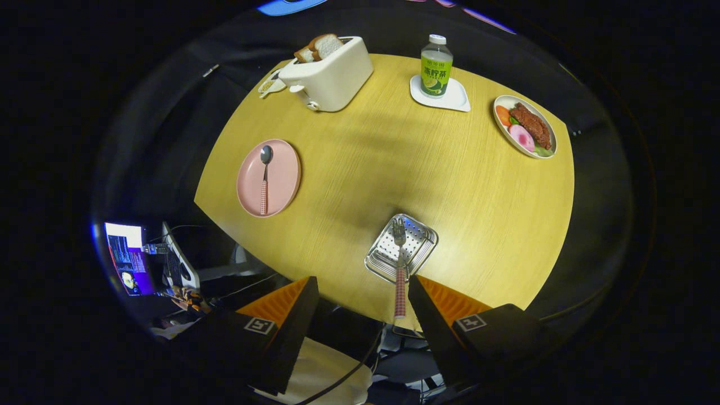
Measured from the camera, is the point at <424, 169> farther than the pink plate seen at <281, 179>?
no
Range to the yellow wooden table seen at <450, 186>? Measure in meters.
about 0.315m
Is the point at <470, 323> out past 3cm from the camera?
yes
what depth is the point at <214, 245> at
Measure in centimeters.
about 105.0cm
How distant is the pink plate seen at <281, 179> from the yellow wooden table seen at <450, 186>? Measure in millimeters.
about 363mm
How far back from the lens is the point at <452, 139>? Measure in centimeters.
about 31.9cm
